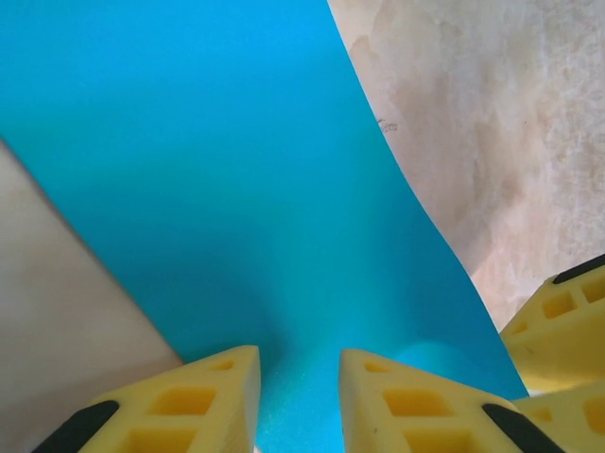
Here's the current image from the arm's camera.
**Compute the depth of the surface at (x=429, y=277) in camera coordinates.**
0.151 m

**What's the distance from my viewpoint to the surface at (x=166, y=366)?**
0.084 m

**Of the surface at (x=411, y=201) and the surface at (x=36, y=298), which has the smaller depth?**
the surface at (x=36, y=298)

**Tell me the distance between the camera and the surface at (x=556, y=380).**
0.119 m

